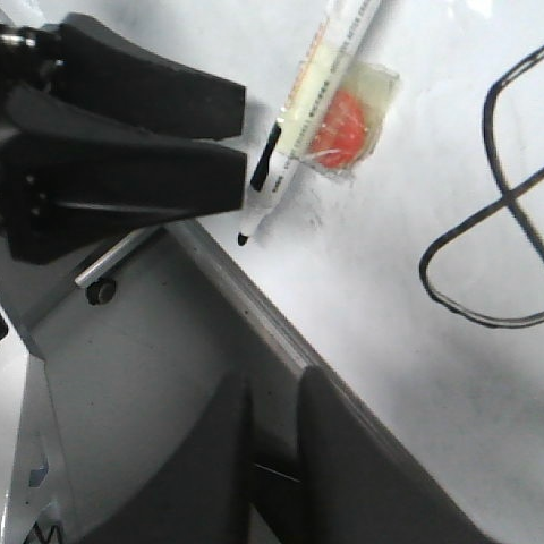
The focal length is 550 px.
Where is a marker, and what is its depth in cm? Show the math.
Position in the image: (340, 34)
Edge pixels: (283, 109), (318, 126)
Size in the image = sqrt((318 - 283)**2 + (126 - 109)**2) = 39 px
Actual size ~ 1.5 cm
Depth = focal length * actual size / size in the image = 550 * 1.5 / 39 = 21.2 cm
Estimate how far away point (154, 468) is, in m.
0.079
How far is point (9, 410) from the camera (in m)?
0.427
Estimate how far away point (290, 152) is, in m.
0.221
